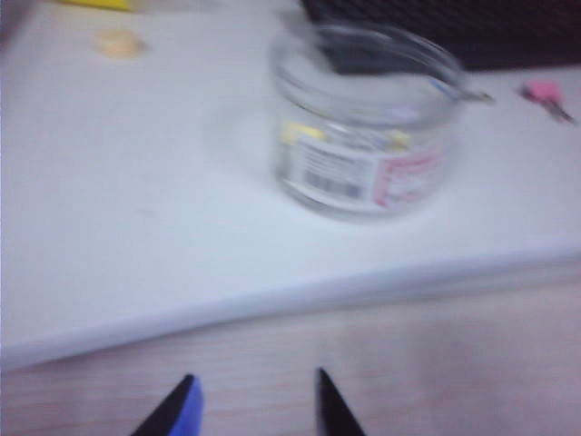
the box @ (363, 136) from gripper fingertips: 0.13 meters
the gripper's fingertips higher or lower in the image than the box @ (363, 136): lower
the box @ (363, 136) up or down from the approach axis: up
